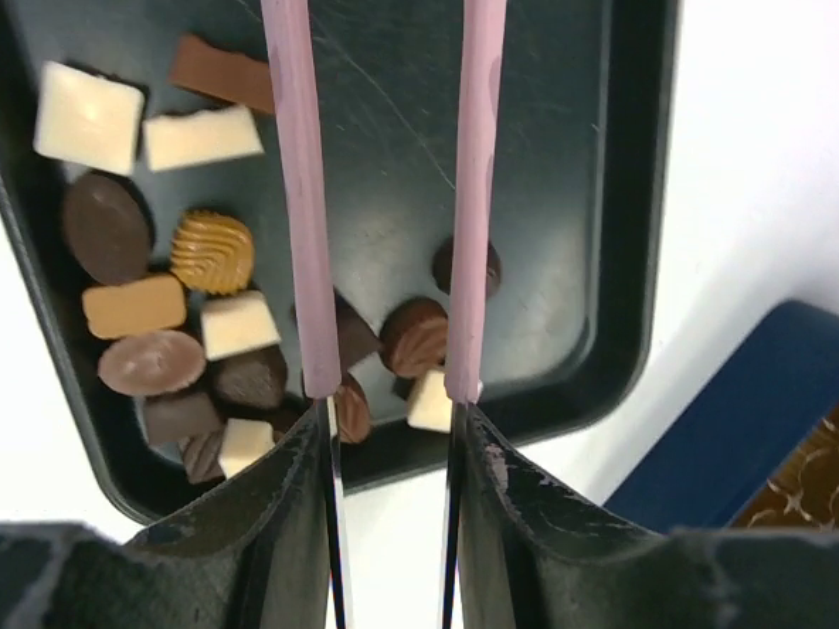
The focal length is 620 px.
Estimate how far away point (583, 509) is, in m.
0.08
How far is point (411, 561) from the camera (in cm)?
32.1
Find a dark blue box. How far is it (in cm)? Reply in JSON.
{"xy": [819, 441], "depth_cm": 31.8}
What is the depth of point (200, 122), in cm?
19.4
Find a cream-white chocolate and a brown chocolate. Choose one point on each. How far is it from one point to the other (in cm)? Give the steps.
Cream-white chocolate: at (89, 108), depth ≈ 18.5 cm
Brown chocolate: at (214, 72), depth ≈ 18.9 cm
Difference across the image ≈ 3.9 cm
Depth difference = 18.9 - 18.5 = 0.4 cm
Distance = sqrt(difference across the image^2 + depth difference^2) = sqrt(3.9^2 + 0.4^2) = 3.9 cm
